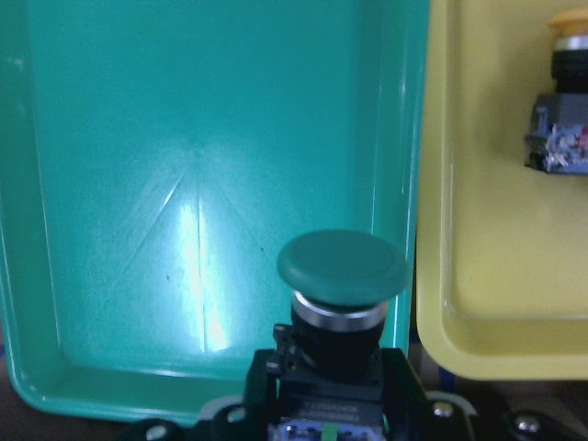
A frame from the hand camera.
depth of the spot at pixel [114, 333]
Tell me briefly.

It's roughly 284 mm from the lens.

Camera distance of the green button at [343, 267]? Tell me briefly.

It's 133 mm away.

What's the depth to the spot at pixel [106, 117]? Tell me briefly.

That's 255 mm.

